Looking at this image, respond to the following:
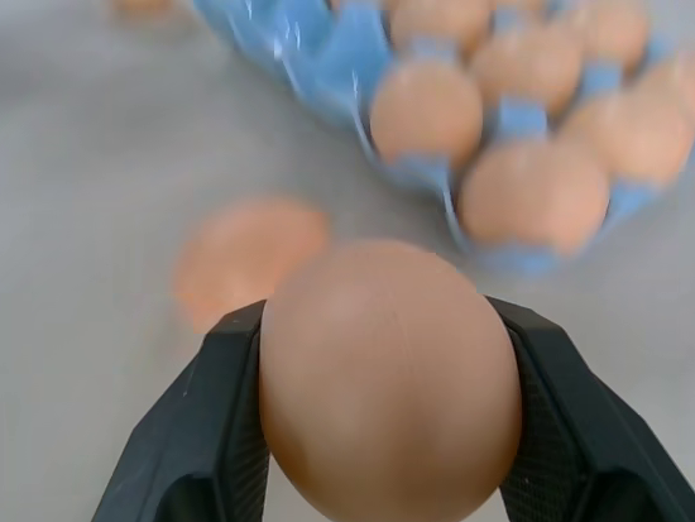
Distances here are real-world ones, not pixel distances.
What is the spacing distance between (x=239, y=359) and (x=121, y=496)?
0.071 feet

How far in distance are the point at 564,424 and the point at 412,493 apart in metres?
0.02

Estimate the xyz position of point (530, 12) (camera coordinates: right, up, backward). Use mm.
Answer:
(82, 112, -224)

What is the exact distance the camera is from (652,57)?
223mm

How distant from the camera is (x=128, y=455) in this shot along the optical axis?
0.06 meters

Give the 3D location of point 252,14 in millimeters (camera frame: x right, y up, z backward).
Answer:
(-46, 119, -243)

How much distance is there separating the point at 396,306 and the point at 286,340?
0.02 m

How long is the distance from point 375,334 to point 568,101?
170 millimetres

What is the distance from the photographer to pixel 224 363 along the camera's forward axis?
69mm

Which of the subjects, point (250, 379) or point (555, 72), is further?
point (555, 72)

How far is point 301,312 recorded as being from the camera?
7.2 cm

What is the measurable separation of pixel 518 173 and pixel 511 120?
0.107 feet

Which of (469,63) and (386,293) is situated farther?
(469,63)

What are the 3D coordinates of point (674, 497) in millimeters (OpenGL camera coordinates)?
(37, -27, -55)

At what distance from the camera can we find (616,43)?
21.2 centimetres

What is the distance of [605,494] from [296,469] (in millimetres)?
40

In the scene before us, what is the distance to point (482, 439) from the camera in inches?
2.56

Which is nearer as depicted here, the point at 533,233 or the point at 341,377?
the point at 341,377

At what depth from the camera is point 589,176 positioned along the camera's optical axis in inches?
6.22

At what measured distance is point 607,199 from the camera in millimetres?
165

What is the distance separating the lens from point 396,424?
0.06 metres
